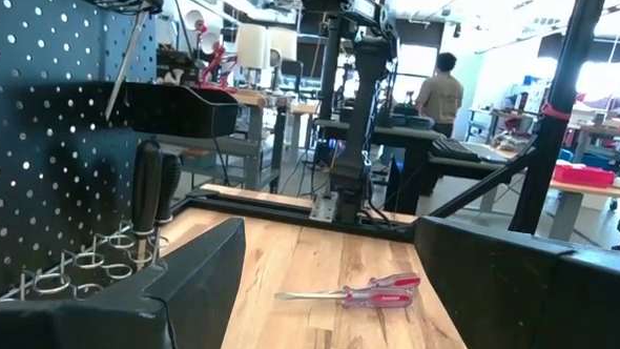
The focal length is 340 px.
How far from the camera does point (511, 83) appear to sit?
4.653 metres

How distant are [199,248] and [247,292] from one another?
455 mm

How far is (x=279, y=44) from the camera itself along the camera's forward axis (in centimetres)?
226.5

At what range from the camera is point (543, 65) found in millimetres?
4515

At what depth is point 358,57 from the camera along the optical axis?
703mm

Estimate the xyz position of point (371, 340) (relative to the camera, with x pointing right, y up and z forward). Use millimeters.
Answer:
(79, -213, 437)

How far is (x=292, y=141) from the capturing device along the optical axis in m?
3.677

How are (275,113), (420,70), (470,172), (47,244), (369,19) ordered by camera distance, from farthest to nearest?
1. (420,70)
2. (275,113)
3. (470,172)
4. (369,19)
5. (47,244)

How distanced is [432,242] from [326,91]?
1.199 m

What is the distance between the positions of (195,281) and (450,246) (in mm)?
63

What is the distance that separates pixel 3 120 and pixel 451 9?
5245mm

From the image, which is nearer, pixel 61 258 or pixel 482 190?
pixel 61 258

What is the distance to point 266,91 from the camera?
92.33 inches

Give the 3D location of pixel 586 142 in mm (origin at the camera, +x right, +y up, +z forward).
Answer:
(3003, 348, 3681)

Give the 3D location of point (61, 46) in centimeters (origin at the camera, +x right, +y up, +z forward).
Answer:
(-22.3, 11.5, 30.0)

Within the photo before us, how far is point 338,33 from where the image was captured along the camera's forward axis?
3.911 ft

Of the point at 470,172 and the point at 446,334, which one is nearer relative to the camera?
the point at 446,334

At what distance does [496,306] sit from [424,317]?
1.564ft

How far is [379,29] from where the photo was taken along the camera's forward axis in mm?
644

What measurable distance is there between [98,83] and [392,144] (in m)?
1.032

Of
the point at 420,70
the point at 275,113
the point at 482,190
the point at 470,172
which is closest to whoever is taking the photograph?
the point at 482,190

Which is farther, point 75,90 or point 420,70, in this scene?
point 420,70

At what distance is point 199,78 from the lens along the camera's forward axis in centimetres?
229.2
